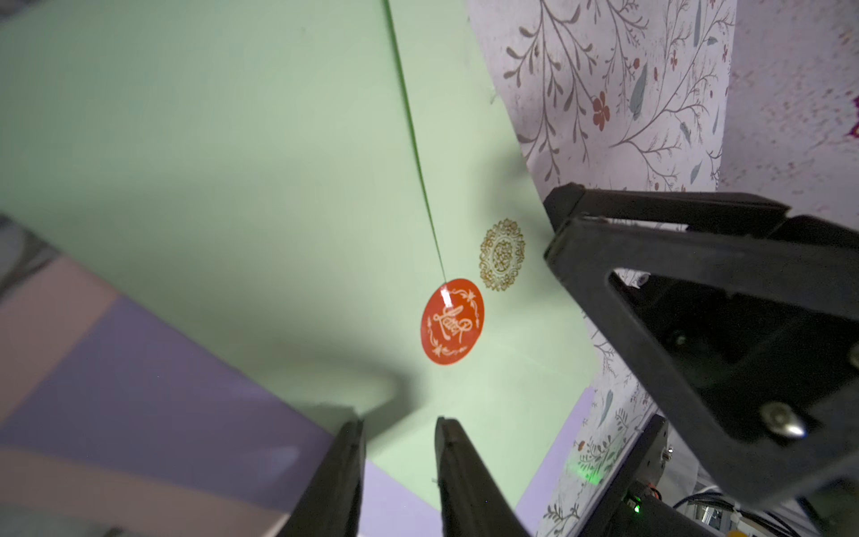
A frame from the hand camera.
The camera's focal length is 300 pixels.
> Would you say the red seal near (453, 321) is to the left of my fingertips?
no
> In the image, is the gold seal near (501, 254) up or down from the green envelope?
down
> From the wrist camera's view, toward which side should the gold seal near (501, 254) be moved to get in line with the gripper?
left
> The green envelope fixed: must the gripper move left to align with it?
yes
> Quick one: in the image, is the red seal near (453, 321) down or up from the green envelope?
down
> The gold seal near (501, 254) is staying where it is; to get the green envelope there, must it go farther from the camera or closer to it?
farther
